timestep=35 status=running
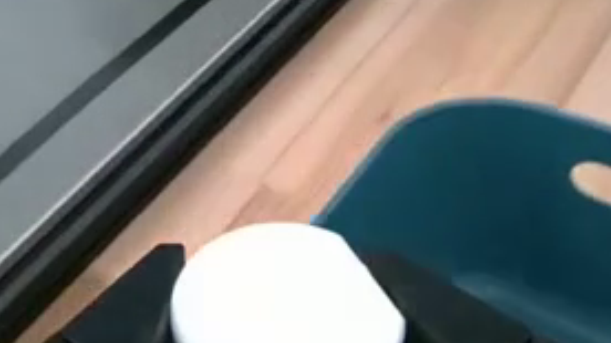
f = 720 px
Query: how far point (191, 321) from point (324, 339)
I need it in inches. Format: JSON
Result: {"estimate_in": 0.6}
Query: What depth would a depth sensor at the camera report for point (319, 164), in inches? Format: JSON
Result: {"estimate_in": 12.8}
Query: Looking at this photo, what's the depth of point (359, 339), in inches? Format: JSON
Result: {"estimate_in": 3.2}
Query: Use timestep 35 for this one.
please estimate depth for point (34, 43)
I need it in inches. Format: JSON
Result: {"estimate_in": 72.6}
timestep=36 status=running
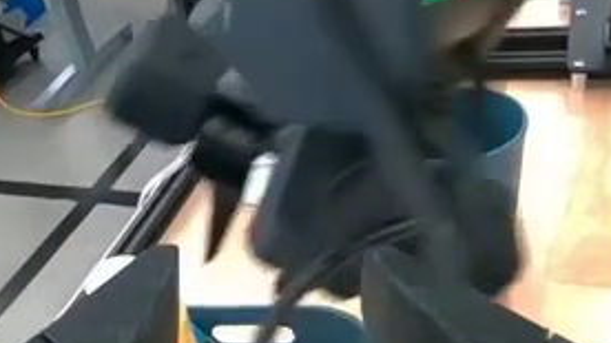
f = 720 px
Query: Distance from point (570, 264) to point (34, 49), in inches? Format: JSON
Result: {"estimate_in": 119.3}
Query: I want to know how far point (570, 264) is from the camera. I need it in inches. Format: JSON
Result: {"estimate_in": 19.6}
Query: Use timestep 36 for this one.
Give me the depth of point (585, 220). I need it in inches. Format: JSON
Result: {"estimate_in": 20.9}
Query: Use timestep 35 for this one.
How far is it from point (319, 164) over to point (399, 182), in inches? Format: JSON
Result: {"estimate_in": 3.7}
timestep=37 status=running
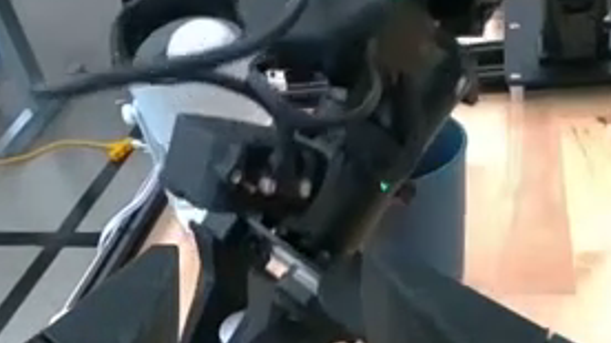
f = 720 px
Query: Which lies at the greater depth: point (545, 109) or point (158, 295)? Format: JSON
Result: {"estimate": "point (545, 109)"}
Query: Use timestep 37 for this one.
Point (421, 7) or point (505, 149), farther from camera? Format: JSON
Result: {"estimate": "point (505, 149)"}
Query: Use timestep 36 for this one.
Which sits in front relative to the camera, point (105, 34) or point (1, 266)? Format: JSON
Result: {"estimate": "point (1, 266)"}
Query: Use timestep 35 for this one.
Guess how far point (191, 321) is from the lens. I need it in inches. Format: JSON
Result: {"estimate_in": 3.1}
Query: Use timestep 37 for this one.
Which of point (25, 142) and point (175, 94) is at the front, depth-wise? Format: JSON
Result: {"estimate": "point (175, 94)"}
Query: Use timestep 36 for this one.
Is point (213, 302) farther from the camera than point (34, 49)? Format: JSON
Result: {"estimate": false}
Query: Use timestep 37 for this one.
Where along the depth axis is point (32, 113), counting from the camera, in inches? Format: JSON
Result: {"estimate_in": 113.2}
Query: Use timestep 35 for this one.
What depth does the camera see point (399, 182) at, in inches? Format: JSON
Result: {"estimate_in": 9.2}
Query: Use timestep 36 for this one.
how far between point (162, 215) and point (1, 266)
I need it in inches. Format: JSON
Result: {"estimate_in": 61.5}
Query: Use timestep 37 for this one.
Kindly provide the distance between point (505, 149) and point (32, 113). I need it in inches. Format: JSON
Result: {"estimate_in": 102.9}
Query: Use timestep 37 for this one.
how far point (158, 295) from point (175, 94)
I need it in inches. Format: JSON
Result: {"estimate_in": 17.1}
